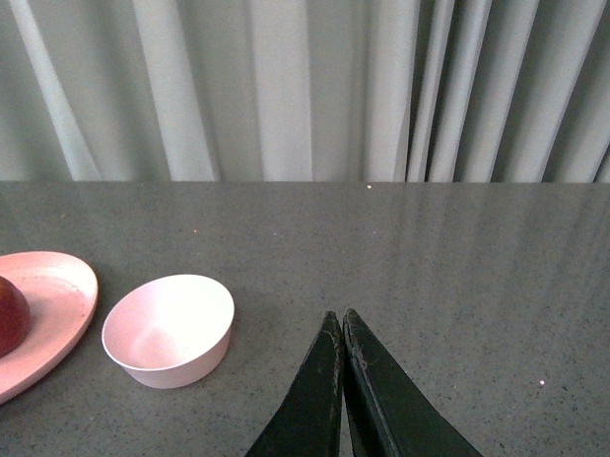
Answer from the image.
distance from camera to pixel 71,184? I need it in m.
It's roughly 0.740m from the lens.
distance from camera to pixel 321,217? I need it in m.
It's roughly 0.624m from the lens.
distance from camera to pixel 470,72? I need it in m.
It's roughly 0.581m from the lens.
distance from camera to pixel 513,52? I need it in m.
It's roughly 0.569m from the lens.
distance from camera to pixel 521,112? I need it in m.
It's roughly 0.645m from the lens.
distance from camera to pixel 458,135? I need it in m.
It's roughly 0.652m from the lens.
